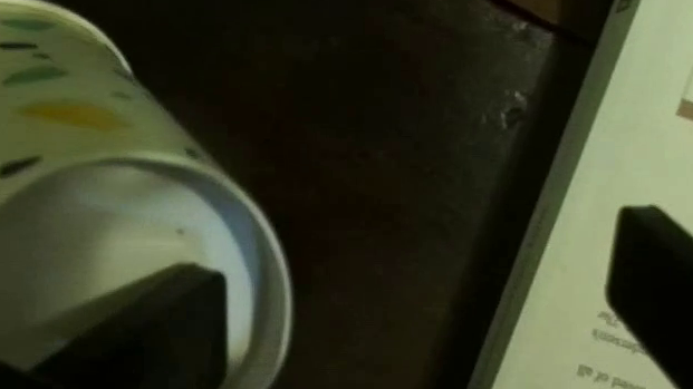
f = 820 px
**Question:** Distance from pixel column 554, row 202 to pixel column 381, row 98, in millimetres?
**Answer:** Roughly 56 mm in a straight line.

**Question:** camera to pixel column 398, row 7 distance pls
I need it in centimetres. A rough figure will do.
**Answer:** 24 cm or so.

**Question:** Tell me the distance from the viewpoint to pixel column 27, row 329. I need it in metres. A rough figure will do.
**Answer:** About 0.13 m.

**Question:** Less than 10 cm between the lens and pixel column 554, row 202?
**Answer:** No.

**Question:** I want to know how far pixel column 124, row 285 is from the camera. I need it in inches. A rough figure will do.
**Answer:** Roughly 5 in from the viewpoint.

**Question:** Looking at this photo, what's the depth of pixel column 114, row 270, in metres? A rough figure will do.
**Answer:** That's 0.14 m.

